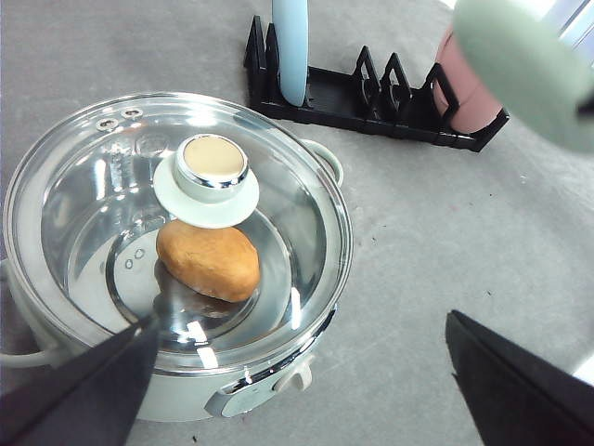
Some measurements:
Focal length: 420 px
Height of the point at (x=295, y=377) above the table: 96mm
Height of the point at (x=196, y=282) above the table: 78mm
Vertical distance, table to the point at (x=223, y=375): 132mm
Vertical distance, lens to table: 402mm
